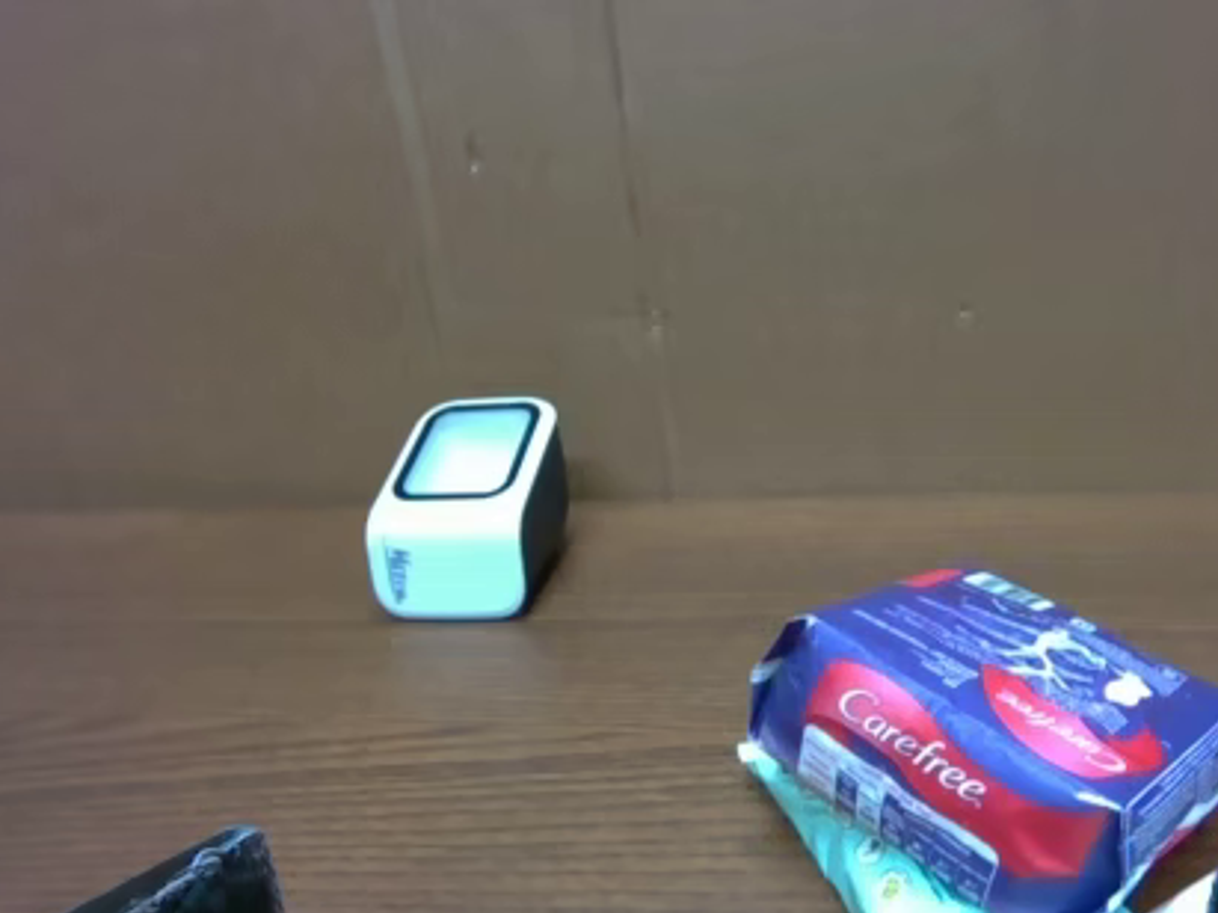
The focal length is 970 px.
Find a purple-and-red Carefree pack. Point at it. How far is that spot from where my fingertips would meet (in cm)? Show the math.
Where the fingertips would meet: pixel (735, 882), depth ≈ 9.5 cm
Purple-and-red Carefree pack: pixel (1020, 745), depth ≈ 27.1 cm
Ahead = object depth - fingertip depth = 27.1 - 9.5 = 17.6 cm
Right of the fingertips ≈ 8.0 cm
Down from the fingertips ≈ 2.6 cm
Distance = √(ahead² + right² + down²) = √(17.6² + 8.0² + 2.6²) = 19.5 cm
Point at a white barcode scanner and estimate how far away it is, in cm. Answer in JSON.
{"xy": [466, 520], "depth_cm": 51.1}
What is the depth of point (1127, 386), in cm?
57.9
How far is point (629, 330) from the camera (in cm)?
62.3
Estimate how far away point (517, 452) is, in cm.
54.7
